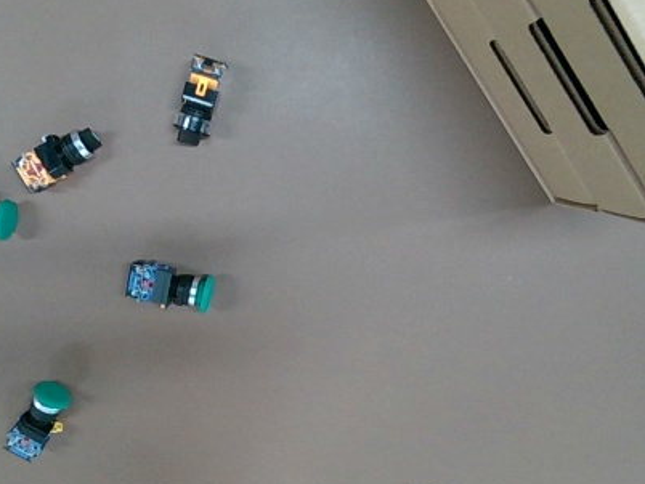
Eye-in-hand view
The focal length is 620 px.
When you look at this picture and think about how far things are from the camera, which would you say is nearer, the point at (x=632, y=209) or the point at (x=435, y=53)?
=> the point at (x=632, y=209)
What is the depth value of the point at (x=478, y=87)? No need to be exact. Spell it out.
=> five hundred ninety-two millimetres
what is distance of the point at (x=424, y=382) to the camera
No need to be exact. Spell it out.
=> six hundred thirty-seven millimetres
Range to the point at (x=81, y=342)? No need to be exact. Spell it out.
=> five hundred ninety-nine millimetres
